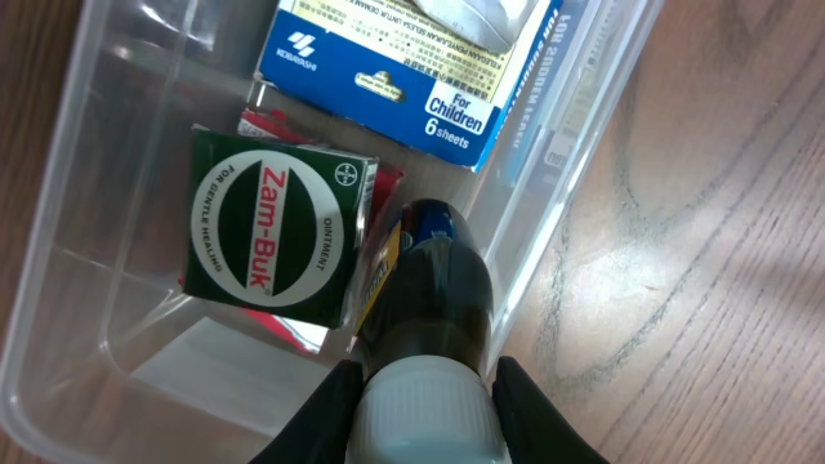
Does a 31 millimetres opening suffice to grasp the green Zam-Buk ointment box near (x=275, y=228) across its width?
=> No
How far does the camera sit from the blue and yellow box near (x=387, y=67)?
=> Looks like 167 millimetres.
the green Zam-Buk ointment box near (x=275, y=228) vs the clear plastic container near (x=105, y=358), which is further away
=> That's the clear plastic container.
